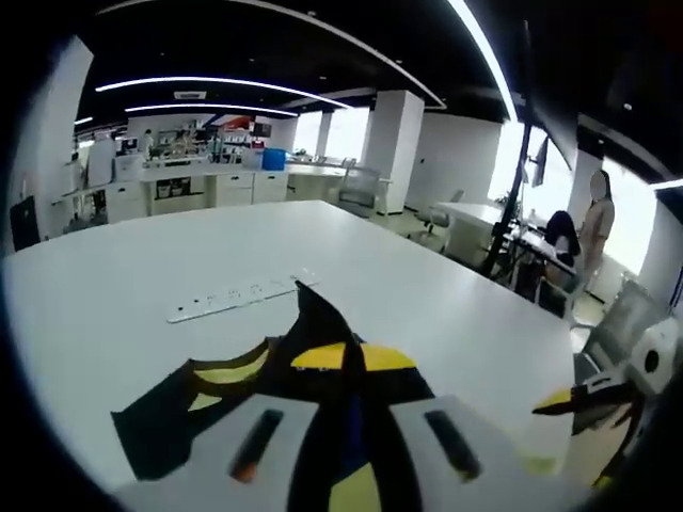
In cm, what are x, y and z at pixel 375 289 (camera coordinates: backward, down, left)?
(-45.7, 7.8, -5.0)

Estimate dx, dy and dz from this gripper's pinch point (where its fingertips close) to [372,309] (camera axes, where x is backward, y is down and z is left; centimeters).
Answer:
(-27.0, 5.4, -4.3)

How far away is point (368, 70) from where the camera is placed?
3.030 meters

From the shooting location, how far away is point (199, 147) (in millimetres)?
4064

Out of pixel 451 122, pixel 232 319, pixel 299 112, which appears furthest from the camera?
pixel 299 112

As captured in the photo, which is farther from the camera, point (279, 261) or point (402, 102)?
point (402, 102)

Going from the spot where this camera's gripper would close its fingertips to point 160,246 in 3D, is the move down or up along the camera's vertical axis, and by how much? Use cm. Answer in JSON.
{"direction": "up", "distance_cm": 6.2}

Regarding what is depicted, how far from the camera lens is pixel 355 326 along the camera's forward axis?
0.346 m

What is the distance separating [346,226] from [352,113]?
5.700 metres

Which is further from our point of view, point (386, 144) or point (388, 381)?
point (386, 144)

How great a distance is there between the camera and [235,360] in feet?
0.771

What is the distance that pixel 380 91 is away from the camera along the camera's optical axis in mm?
3729

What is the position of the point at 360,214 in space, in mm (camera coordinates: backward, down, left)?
(-2642, -431, -112)

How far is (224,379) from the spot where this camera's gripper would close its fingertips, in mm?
190

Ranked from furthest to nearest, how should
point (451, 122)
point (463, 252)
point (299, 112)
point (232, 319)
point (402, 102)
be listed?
point (299, 112) > point (451, 122) > point (402, 102) > point (463, 252) > point (232, 319)

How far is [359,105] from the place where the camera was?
501.6 cm

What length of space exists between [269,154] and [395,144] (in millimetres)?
2478

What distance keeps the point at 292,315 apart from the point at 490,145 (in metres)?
5.052

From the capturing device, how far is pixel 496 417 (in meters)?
0.192

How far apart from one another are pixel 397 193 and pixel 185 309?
4.405 m

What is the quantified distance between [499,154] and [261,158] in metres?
4.383

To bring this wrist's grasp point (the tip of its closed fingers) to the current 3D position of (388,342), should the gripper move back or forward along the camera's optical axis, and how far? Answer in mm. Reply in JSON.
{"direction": "forward", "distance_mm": 197}

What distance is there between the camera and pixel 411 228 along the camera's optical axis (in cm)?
373.1

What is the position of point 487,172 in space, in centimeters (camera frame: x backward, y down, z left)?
(-384.9, -164.1, -282.8)

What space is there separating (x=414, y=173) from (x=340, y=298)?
5.173 meters

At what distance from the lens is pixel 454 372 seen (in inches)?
10.75
